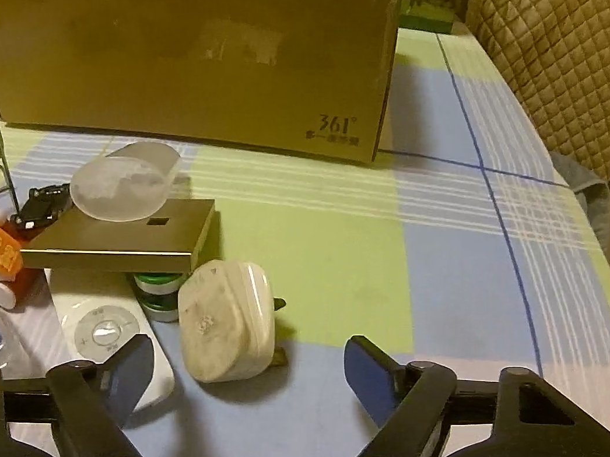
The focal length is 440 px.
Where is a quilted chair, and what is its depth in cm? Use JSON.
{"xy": [559, 40], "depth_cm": 52.0}
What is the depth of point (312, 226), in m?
0.26
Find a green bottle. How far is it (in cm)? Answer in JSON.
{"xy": [160, 294], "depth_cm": 20.1}
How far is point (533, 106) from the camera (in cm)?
60.5
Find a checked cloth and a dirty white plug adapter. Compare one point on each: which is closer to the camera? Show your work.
Checked cloth: at (425, 244), depth: about 25.0 cm
Dirty white plug adapter: at (227, 320), depth: about 17.0 cm
Depths: 17.0 < 25.0
Closer to the camera: dirty white plug adapter
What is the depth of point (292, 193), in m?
0.28
